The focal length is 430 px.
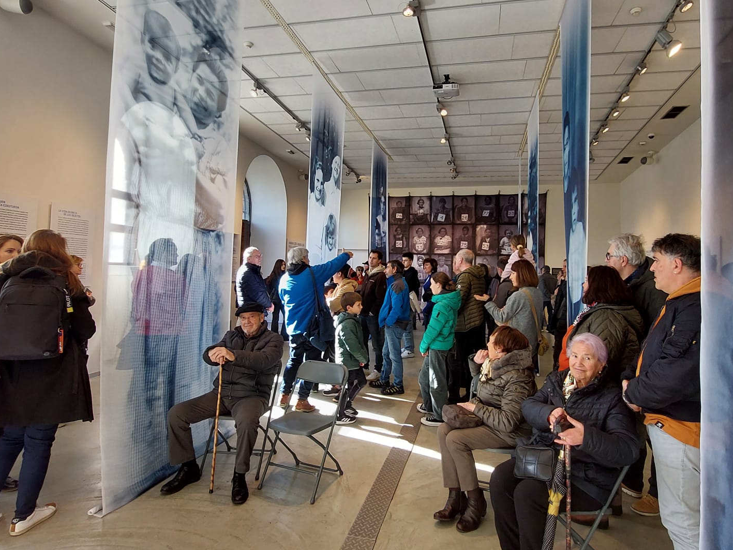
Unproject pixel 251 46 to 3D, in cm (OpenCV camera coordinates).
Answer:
(-140, -284, 530)

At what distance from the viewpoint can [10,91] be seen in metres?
4.49

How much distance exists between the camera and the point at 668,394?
166cm

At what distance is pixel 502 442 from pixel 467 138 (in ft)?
23.4

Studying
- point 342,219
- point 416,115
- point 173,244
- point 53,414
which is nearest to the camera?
point 53,414

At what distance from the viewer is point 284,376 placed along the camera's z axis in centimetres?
440

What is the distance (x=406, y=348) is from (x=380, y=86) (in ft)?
13.5

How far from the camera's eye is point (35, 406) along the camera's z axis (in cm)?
254

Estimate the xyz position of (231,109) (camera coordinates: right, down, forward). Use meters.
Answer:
(-1.07, -1.34, 3.49)

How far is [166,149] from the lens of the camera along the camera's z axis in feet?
9.57

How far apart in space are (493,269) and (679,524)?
11.5m

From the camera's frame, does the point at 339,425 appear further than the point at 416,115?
No

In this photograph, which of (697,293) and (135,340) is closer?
(697,293)

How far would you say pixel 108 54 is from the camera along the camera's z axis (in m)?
5.67

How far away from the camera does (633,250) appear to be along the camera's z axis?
2.65 m

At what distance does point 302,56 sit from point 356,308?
11.1 ft

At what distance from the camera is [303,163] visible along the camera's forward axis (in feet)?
37.1

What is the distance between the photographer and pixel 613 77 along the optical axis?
5.60 meters

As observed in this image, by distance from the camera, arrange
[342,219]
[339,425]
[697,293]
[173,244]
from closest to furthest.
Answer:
[697,293] < [173,244] < [339,425] < [342,219]

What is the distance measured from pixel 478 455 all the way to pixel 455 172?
8.72 metres

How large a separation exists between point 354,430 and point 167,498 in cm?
164

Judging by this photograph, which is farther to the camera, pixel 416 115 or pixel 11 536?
pixel 416 115

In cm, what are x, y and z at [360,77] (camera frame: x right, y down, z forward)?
(-6, -278, 594)
